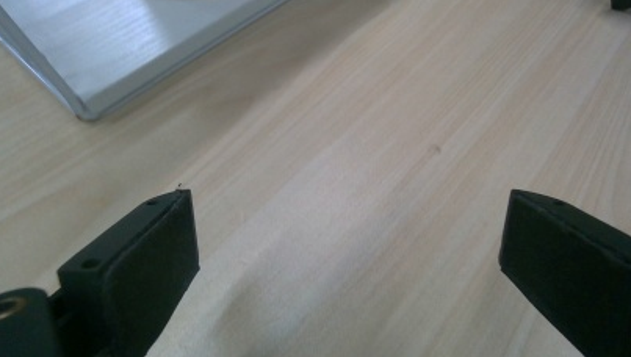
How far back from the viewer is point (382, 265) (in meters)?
0.134

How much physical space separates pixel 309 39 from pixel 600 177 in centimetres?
16.4

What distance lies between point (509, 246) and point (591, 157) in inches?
4.50

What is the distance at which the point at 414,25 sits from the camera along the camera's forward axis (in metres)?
0.208

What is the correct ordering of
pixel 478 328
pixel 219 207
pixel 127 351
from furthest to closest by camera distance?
pixel 219 207 > pixel 478 328 > pixel 127 351

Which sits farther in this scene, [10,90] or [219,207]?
[10,90]

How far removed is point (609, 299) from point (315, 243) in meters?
0.093

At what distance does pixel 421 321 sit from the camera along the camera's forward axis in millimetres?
124

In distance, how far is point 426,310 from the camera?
0.414ft

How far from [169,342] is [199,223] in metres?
0.045

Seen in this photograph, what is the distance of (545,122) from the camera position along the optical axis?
17.4 centimetres

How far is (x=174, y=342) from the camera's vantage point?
118 millimetres

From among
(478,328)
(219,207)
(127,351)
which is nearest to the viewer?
(127,351)

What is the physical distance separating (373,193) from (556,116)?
0.363ft

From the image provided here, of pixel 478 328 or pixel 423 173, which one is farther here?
pixel 423 173

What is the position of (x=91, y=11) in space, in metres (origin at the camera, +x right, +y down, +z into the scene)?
(-0.119, -0.089, 0.180)

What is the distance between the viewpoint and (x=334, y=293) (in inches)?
5.04

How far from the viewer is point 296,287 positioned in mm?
129

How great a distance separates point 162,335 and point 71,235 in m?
0.057

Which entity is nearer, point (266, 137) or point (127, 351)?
point (127, 351)

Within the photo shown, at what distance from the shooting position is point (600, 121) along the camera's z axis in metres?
0.176

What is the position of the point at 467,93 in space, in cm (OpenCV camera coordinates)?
(8.1, -4.6, 18.2)

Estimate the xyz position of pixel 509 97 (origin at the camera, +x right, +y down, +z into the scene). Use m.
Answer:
(0.104, -0.043, 0.182)
